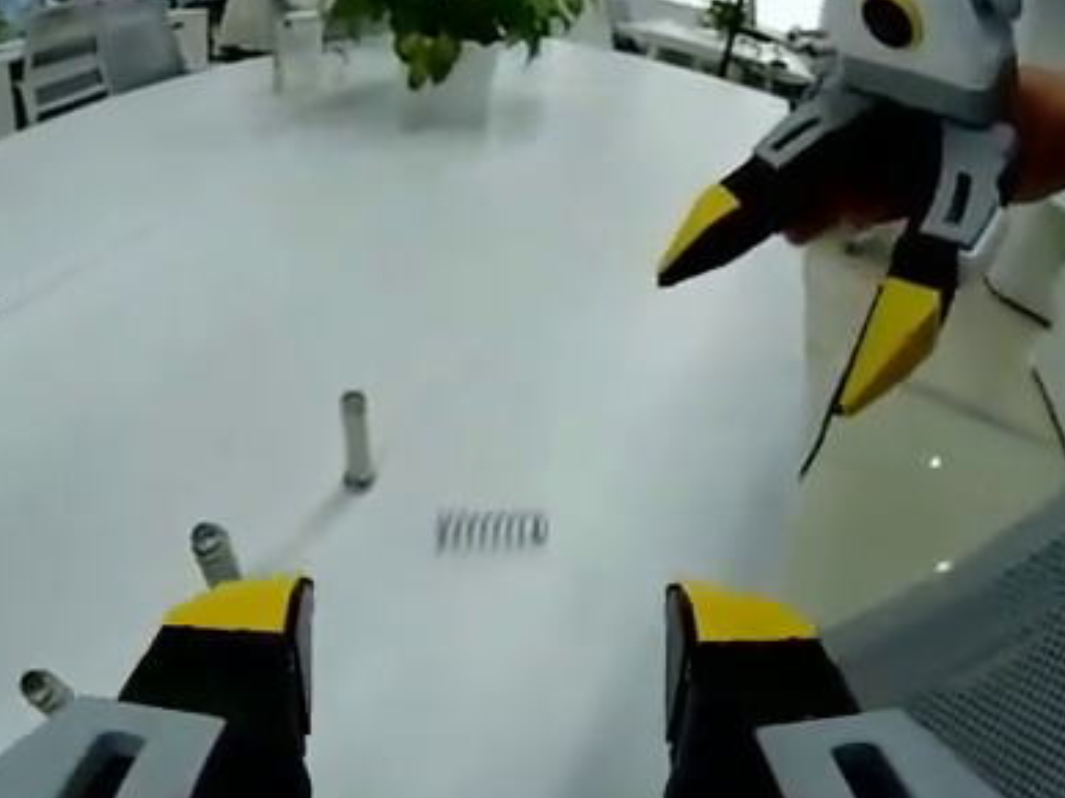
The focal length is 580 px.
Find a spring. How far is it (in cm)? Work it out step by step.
Pixel: (463, 529)
Opposite edges: (438, 531), (546, 531)
Apparent size = 546 - 438 = 108 px
Actual size ~ 5.3 cm
Depth = focal length * actual size / apparent size = 580 * 5.3 / 108 = 28.5 cm
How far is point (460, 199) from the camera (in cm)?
59.1
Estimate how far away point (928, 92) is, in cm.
16.6
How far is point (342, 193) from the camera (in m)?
0.577
